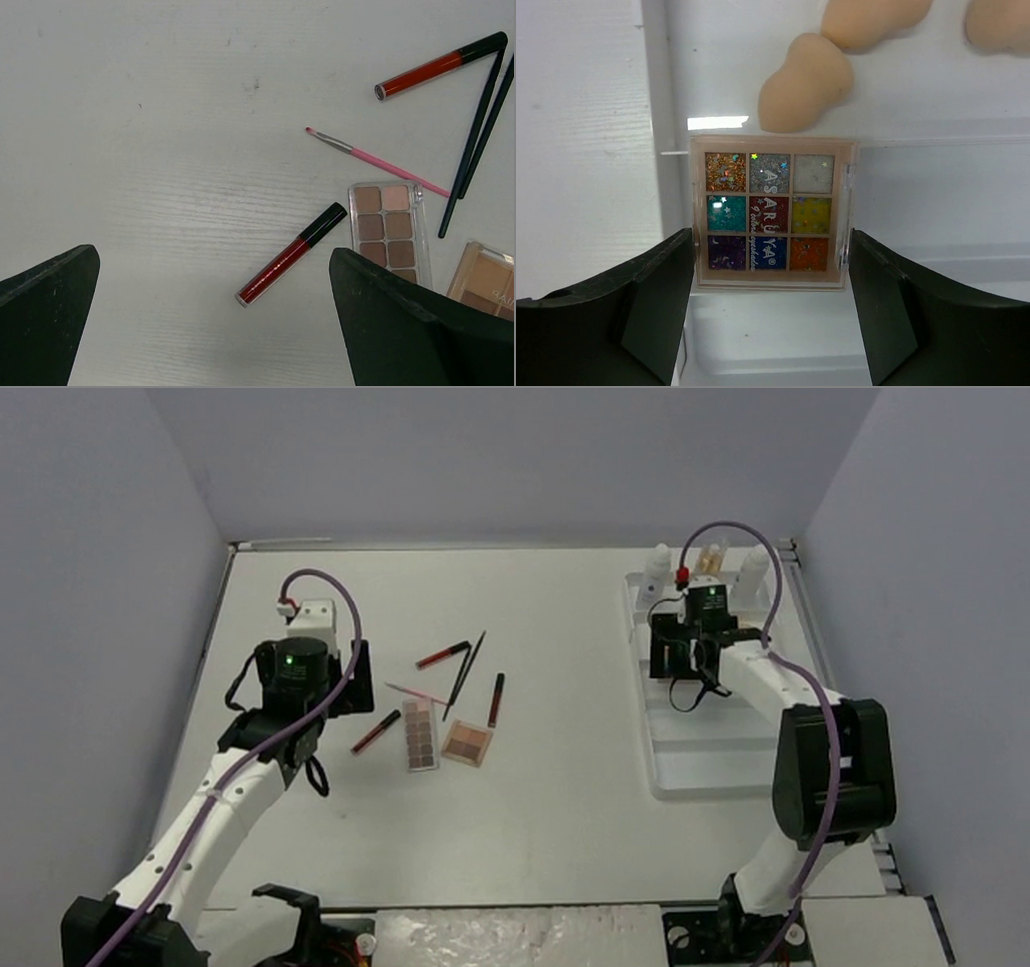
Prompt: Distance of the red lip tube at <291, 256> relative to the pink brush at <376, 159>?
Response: 3.9 inches or so.

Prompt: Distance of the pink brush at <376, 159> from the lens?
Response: Estimated at 12.1 inches.

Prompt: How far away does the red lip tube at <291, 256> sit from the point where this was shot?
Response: About 11.4 inches.

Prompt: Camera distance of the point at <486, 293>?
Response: The camera is 11.5 inches from the point at <486, 293>.

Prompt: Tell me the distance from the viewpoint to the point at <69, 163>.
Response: 12.3 inches from the camera.

